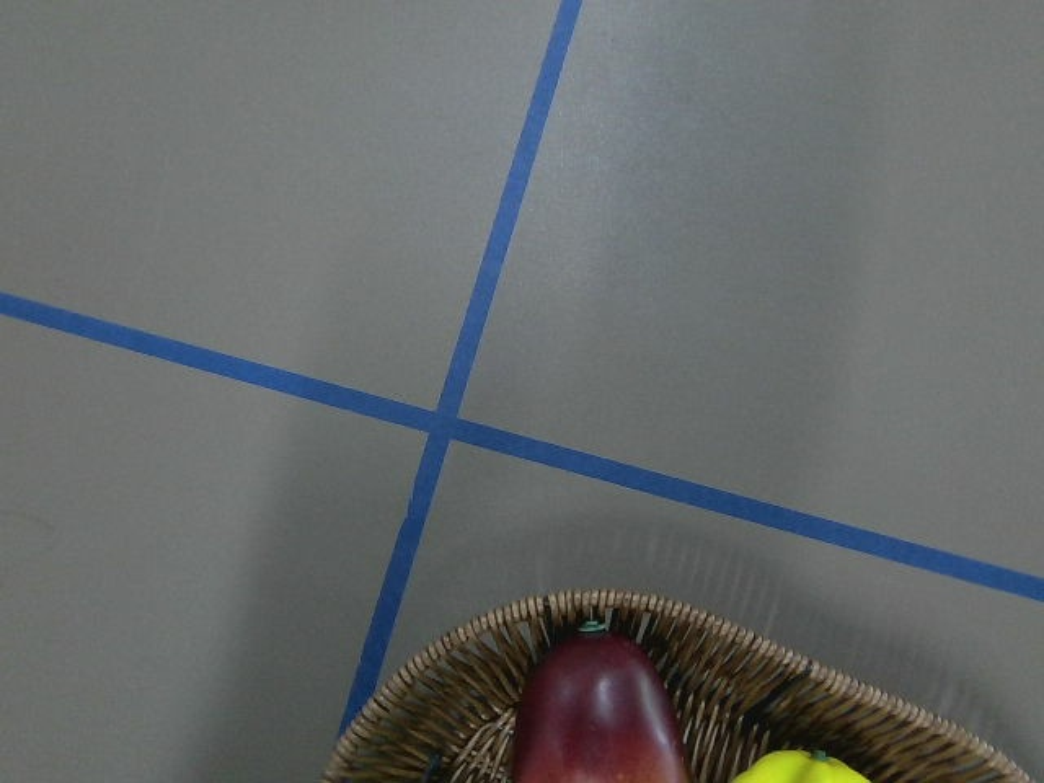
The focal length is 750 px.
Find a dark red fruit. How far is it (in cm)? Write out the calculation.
Pixel: (596, 721)
Opposite edges: (521, 703), (669, 703)
Apparent span = 669 - 521 = 148 px
Physical span ~ 5.5 cm
Distance from the camera = focal length * physical span / apparent span = 750 * 5.5 / 148 = 27.9 cm
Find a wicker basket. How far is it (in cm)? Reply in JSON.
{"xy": [752, 697], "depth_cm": 30.2}
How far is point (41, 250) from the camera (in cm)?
35.8
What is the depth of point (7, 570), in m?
0.336
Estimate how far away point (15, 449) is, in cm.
34.4
